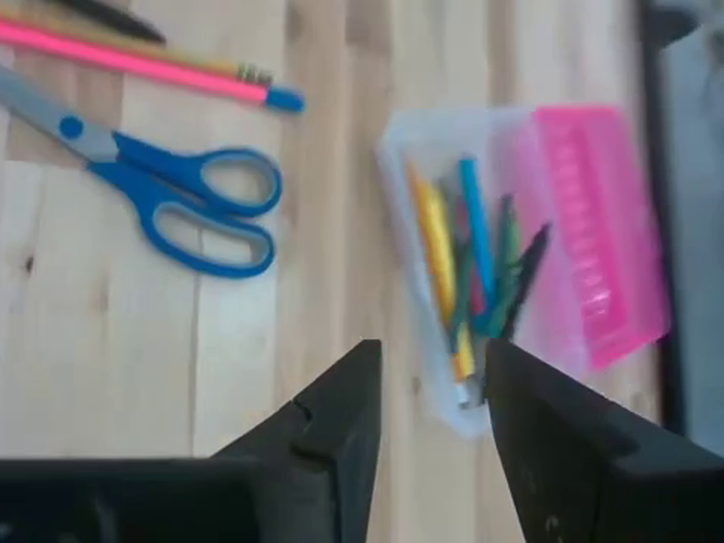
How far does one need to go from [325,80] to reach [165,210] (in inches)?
5.42

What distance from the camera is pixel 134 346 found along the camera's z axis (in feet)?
0.839

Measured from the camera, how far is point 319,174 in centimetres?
31.7

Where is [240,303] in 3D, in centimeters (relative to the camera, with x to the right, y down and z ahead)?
(-6.9, 1.9, 28.4)

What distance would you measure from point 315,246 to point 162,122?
0.362ft

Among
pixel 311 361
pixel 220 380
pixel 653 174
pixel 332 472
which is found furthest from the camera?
pixel 653 174

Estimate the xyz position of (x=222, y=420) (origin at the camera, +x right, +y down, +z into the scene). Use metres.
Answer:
(-0.076, 0.082, 0.273)

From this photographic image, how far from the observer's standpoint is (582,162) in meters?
0.446

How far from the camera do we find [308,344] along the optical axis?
30.2 centimetres

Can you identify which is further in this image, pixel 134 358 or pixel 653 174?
pixel 653 174

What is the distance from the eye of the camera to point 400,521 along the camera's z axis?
32.0cm

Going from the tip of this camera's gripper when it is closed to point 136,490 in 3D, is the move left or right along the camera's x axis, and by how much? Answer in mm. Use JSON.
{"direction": "left", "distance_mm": 33}

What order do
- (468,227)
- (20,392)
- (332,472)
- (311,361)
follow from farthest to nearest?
(468,227)
(311,361)
(20,392)
(332,472)

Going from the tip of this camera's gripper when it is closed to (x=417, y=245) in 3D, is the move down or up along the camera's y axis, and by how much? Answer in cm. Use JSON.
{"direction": "up", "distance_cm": 3.6}

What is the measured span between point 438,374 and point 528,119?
203 mm

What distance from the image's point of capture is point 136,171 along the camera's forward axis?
257 millimetres

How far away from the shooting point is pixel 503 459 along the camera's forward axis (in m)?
0.092

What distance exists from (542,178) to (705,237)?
246.7 centimetres

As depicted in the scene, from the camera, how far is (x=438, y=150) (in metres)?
0.361

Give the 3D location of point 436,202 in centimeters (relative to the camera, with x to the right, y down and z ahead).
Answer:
(5.3, -4.8, 34.3)

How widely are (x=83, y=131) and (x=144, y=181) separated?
3.6 centimetres

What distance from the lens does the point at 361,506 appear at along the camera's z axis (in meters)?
0.078

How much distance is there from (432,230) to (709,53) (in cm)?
309.3

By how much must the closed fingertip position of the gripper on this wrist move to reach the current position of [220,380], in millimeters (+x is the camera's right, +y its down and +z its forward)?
(-94, 41, 166)

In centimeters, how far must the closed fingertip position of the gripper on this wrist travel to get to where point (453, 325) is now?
23.7

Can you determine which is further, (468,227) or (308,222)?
(468,227)
